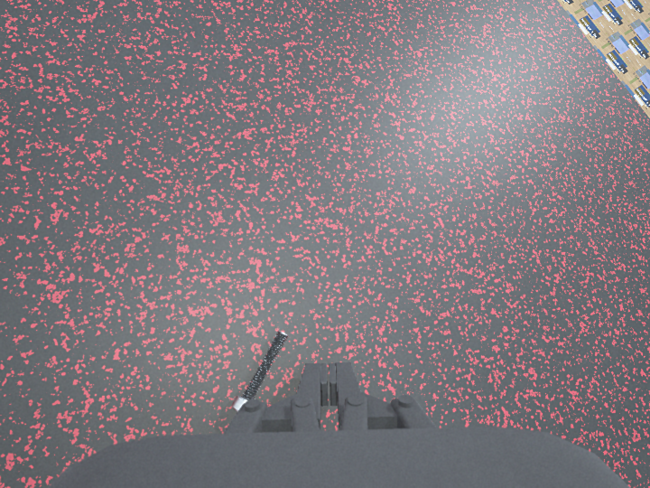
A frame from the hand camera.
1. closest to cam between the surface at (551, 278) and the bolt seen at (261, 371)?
The bolt seen at (261, 371), it seems.
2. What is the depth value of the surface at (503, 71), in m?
0.217 metres or so.
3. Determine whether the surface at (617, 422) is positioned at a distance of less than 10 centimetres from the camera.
no
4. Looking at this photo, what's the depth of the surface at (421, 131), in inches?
Somewhere near 7.5 inches.
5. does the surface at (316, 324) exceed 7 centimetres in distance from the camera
yes
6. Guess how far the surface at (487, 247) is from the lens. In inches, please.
Approximately 7.2 inches.
